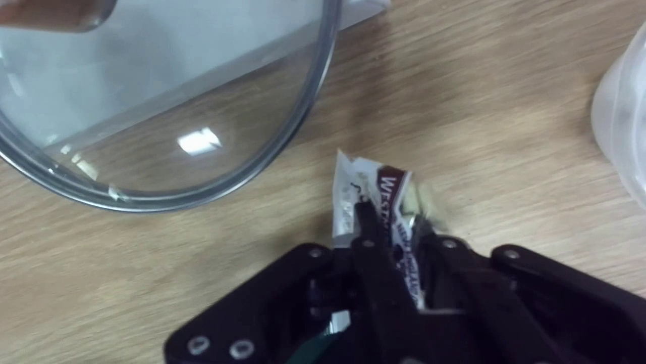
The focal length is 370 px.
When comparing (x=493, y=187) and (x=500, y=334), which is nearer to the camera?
(x=500, y=334)

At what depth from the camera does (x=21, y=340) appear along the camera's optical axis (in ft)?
0.867

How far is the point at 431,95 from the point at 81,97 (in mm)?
161

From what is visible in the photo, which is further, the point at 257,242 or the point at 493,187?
the point at 257,242

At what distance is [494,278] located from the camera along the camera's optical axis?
0.331ft

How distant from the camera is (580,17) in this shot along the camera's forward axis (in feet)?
0.567

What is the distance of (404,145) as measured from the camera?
0.649 ft

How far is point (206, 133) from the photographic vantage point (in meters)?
0.209

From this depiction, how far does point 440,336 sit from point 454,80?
0.138 m

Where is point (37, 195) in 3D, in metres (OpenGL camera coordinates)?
(-0.179, -0.008, -0.233)

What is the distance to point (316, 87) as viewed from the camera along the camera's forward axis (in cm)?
12.7

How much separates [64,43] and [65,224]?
0.434 feet

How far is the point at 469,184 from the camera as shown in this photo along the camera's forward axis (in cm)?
19.9

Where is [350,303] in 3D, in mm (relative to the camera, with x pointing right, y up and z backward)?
(9, -40, -123)

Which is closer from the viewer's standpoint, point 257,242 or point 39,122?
point 39,122

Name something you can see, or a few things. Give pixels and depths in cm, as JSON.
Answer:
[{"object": "small bag", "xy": [348, 194], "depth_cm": 17.2}]

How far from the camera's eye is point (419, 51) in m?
0.185

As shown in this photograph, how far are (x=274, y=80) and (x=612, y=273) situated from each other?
21.1 centimetres
